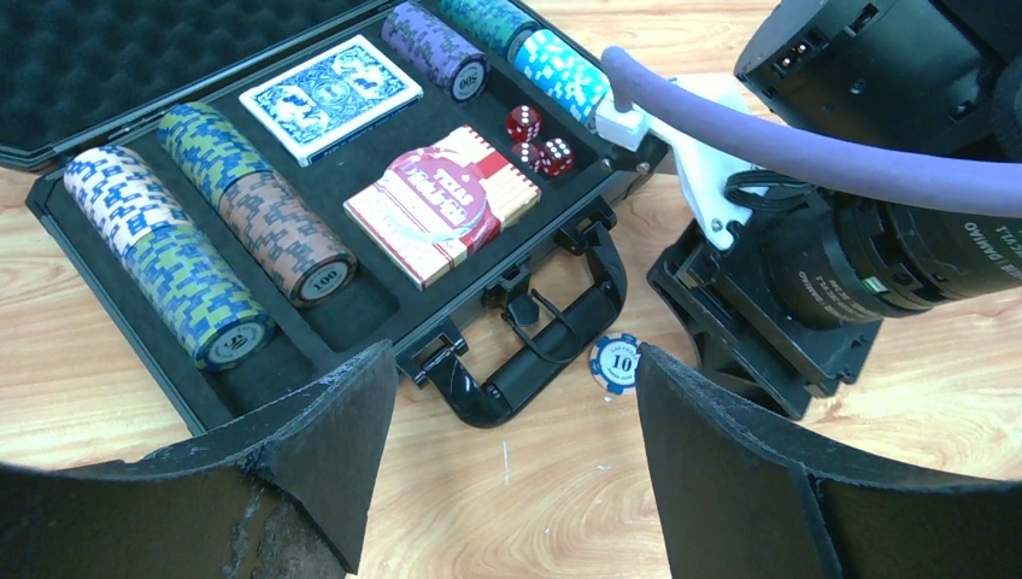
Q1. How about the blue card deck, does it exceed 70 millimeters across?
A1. yes

